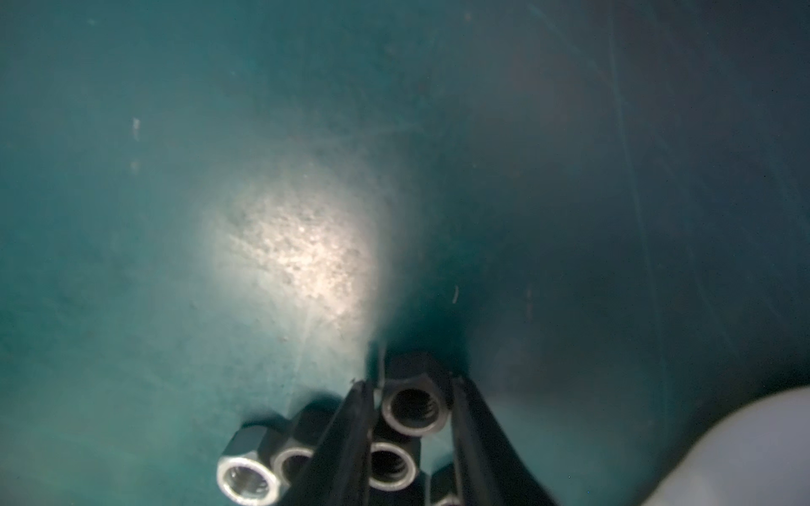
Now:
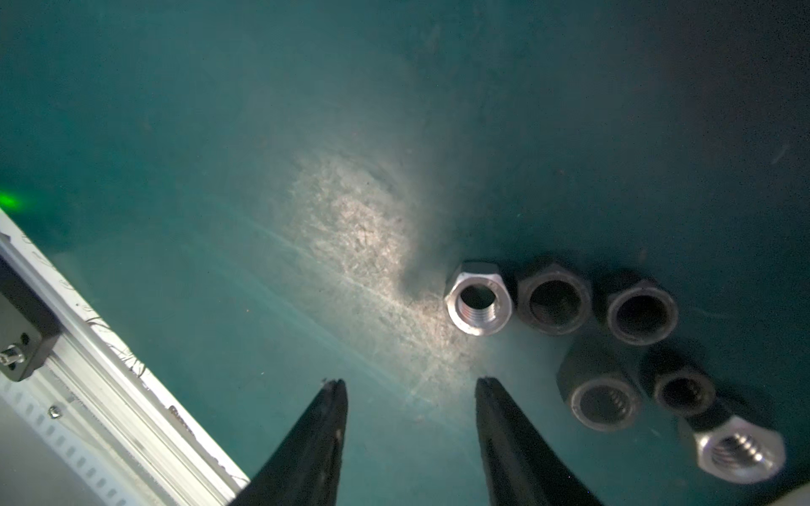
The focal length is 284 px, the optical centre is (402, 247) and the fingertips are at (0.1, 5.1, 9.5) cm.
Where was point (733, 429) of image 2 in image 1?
out of view
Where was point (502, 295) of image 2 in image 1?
[265, 476]
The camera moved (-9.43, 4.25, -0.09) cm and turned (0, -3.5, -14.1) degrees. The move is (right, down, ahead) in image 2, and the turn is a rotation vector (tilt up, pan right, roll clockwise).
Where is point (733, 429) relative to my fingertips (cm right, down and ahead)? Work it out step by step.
Same point in image 1: out of view, so can't triangulate
Estimated depth ≈ 9.8 cm
Right of the camera ≈ 11.4 cm
Down from the camera ≈ 5.9 cm
Offset = (right, down, depth) - fingertips = (11.4, 5.9, 9.8) - (0.1, 5.1, 9.5) = (11.3, 0.8, 0.3) cm
Would the fingertips close on that exact spot? no
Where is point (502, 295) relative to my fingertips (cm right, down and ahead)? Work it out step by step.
Same point in image 1: (265, 476)
Lens distortion: small
Corrected for the turn = (265, 476) rotated by (0, 3.5, 14.1) degrees = (236, 432)
Disparity in x = 236 - 502 = -266 px
Pixels from centre = 236 - 402 = -166 px
Depth = (focal length * move right - pixels from centre * move ahead) / disparity = (284 * (-9.43) - (-166) * (-0.09)) / (-266) = (-2678.12 - 14.94) / (-266) = -2693.06 / (-266) = 10.1 cm
Right of the camera = (x - centre x) * depth / focal length = (502 - 402) * 10.1 / 284 = 3.6 cm
Down from the camera = (y - centre y) * depth / focal length = (295 - 247) * 10.1 / 284 = 1.7 cm
Offset = (right, down, depth) - fingertips = (3.6, 1.7, 10.1) - (0.1, 5.1, 9.5) = (3.5, -3.4, 0.6) cm
Would the fingertips close on that exact spot? no
